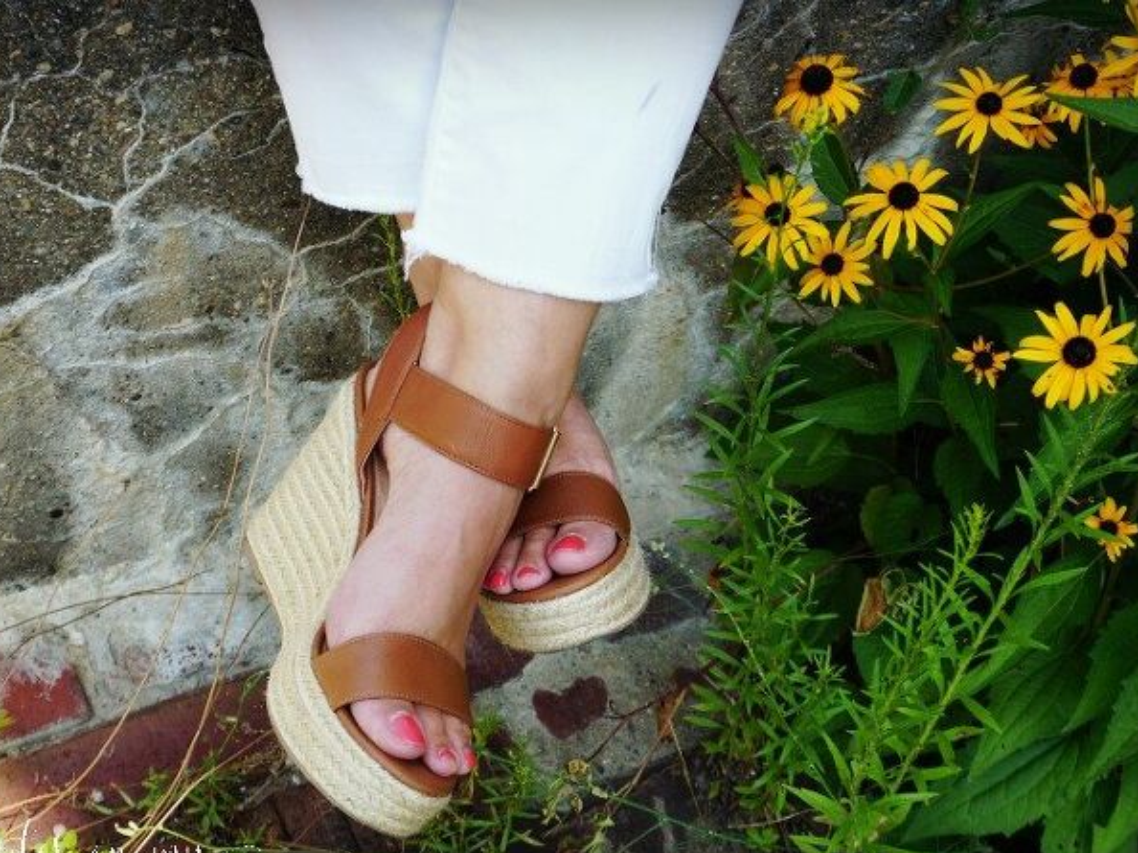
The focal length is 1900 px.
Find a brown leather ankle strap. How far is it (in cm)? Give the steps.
Location: (449, 416)
Opposite edges: (378, 372), (543, 472)
Span in the image = √((543 - 378)² + (472 - 372)²) = 193 px
Real span ≈ 8.6 cm
Distance = focal length · real span / span in the image = 1900 · 8.6 / 193 = 84.7 cm
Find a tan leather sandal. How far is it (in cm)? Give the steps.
Location: (324, 553)
Opposite edges: (340, 806), (424, 307)
Span in the image = √((424 - 340)² + (806 - 307)²) = 506 px
Real span ≈ 22.8 cm
Distance = focal length · real span / span in the image = 1900 · 22.8 / 506 = 85.6 cm
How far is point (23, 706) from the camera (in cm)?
102.2
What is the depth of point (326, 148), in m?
0.855
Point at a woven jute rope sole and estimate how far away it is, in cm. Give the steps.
Location: (297, 599)
Opposite edges: (336, 395), (351, 817)
Span in the image = √((351 - 336)² + (817 - 395)²) = 422 px
Real span ≈ 20.1 cm
Distance = focal length · real span / span in the image = 1900 · 20.1 / 422 = 90.5 cm
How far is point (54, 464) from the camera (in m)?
0.975
